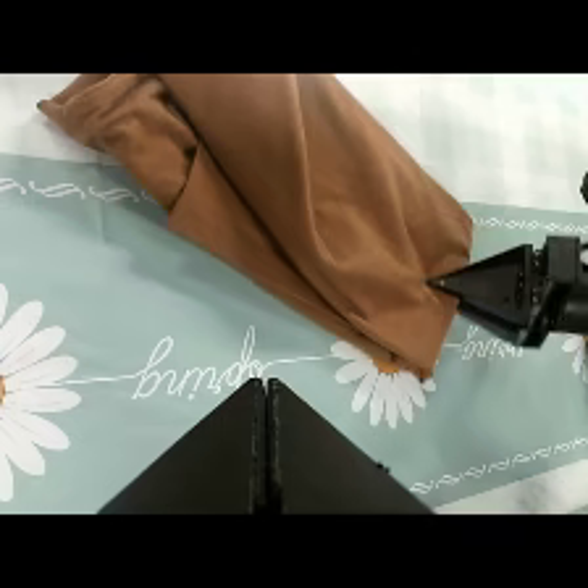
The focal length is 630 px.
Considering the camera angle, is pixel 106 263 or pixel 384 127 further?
pixel 384 127

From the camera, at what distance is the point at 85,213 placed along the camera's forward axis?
0.385 m

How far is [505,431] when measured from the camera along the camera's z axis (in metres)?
0.591

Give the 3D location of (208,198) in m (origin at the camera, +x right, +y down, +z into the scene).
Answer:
(-0.044, -0.072, 0.431)

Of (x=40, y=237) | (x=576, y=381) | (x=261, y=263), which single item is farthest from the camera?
(x=576, y=381)

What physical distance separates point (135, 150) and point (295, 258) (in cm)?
13.3

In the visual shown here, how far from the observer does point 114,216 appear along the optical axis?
396 mm

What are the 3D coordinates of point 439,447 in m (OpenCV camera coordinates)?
(0.141, 0.122, 0.537)

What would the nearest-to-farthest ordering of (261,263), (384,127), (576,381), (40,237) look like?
1. (40,237)
2. (261,263)
3. (384,127)
4. (576,381)

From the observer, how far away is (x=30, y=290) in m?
0.360

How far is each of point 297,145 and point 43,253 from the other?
18.4 centimetres

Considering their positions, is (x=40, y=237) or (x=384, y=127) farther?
(x=384, y=127)

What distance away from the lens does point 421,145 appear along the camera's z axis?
572 mm

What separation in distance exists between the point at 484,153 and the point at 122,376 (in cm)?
43.1

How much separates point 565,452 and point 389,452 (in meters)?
0.251

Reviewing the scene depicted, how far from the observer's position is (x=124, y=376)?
0.386 m

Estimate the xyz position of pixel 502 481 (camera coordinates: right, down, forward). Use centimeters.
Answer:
(21.0, 16.4, 57.9)

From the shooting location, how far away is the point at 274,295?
0.457 m

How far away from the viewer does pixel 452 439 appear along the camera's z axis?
0.548 m

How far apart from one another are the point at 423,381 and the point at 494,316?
0.302 feet

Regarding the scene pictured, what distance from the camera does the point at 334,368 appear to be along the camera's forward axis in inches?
18.95

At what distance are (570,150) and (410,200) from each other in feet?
0.996
